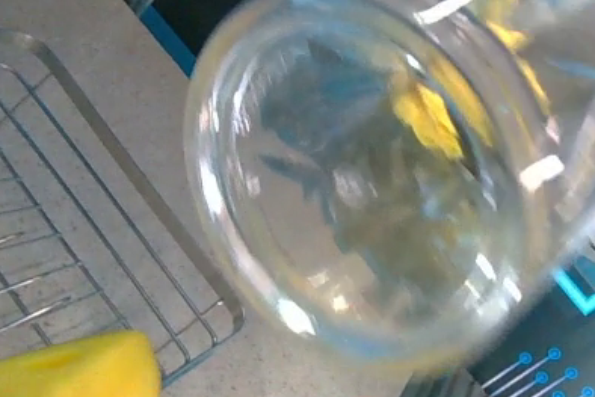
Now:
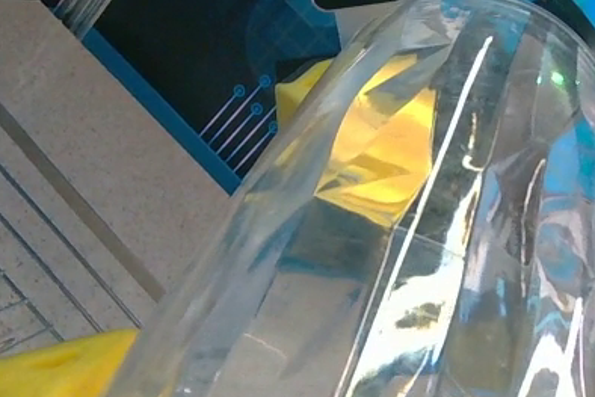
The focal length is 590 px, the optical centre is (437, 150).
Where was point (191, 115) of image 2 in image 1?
hidden
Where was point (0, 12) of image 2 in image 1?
out of view
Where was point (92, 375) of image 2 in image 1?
on the gripper
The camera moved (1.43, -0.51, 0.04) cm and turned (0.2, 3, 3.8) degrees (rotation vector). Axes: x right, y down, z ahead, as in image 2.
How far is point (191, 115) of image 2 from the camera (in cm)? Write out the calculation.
In image 1: hidden, so can't triangulate
Depth ≈ 87.1 cm
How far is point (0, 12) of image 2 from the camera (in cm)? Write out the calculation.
In image 1: out of view, so can't triangulate
Depth ≈ 72.4 cm
